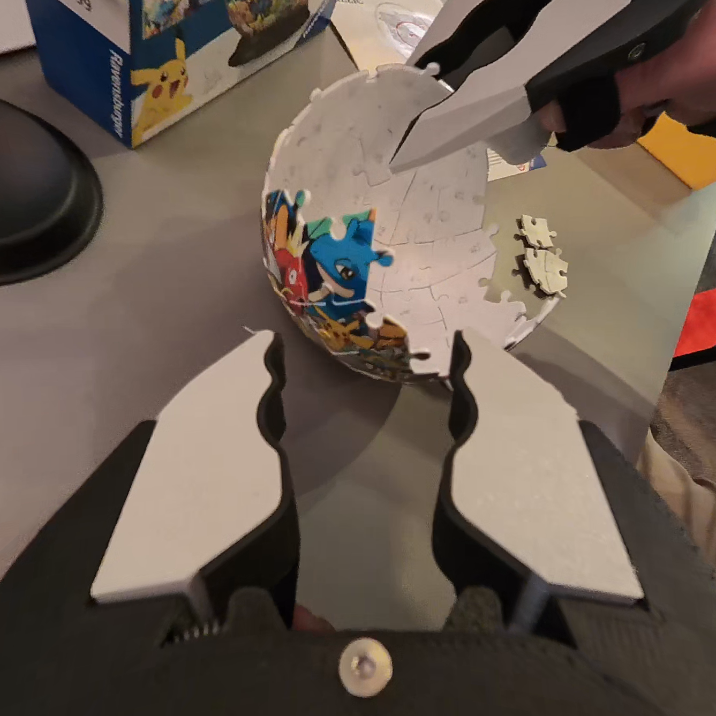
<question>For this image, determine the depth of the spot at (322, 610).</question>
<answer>Approximately 18 centimetres.</answer>
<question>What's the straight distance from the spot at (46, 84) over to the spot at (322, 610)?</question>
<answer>Approximately 27 centimetres.</answer>
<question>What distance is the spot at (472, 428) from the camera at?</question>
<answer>Approximately 9 centimetres.</answer>
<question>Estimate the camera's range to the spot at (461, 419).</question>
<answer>Approximately 10 centimetres.</answer>
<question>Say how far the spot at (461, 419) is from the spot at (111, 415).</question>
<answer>Approximately 14 centimetres.</answer>
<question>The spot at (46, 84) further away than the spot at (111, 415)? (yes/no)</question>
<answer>Yes.</answer>
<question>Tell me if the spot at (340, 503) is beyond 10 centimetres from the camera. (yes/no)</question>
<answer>Yes.</answer>
